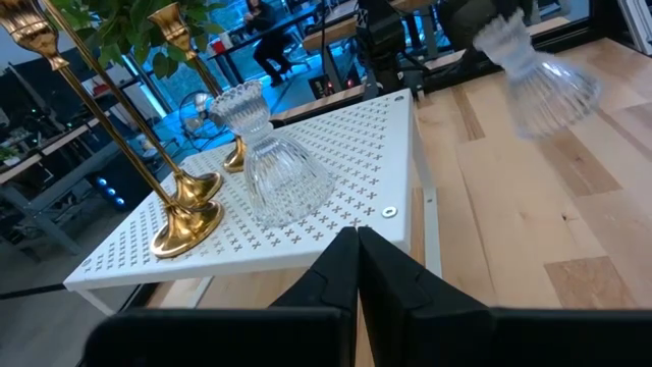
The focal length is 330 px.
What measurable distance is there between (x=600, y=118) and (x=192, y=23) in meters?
0.537

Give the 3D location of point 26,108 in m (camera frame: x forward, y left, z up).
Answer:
(3.371, 3.115, 0.805)

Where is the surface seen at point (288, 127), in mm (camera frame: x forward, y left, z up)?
(409, 49, 73)

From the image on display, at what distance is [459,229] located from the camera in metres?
0.364

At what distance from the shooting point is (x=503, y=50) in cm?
27.7

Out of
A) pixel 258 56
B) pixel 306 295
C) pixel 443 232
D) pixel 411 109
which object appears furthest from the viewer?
pixel 258 56

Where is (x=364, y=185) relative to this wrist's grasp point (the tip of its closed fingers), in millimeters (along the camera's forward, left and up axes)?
(139, -17, 20)

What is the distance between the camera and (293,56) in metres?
4.511

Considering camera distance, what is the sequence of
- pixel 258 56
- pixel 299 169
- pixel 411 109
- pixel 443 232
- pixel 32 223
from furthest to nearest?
pixel 258 56 → pixel 32 223 → pixel 443 232 → pixel 411 109 → pixel 299 169

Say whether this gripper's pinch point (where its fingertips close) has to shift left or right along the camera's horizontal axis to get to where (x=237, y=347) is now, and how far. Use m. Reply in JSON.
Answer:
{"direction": "left", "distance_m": 0.020}

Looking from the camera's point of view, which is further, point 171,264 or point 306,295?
point 171,264

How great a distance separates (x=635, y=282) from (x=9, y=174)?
3.974 meters

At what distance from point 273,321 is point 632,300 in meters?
0.319

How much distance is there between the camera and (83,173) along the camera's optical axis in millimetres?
3411

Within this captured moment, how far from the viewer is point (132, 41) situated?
401 millimetres

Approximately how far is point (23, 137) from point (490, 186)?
4458 mm

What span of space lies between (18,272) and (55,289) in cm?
113.4

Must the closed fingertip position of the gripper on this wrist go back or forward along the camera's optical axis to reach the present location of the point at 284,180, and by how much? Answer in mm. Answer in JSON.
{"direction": "forward", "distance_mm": 132}

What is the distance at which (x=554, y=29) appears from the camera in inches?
25.38

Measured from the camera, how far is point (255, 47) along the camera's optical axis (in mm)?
4468

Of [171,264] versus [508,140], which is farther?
[508,140]

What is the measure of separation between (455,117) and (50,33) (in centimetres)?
53.8

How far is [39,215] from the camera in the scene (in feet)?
10.477

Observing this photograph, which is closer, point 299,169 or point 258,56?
point 299,169

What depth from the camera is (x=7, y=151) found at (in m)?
3.044

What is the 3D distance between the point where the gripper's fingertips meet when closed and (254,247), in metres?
0.144

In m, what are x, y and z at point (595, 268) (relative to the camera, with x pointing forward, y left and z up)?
(0.270, -0.222, -0.068)
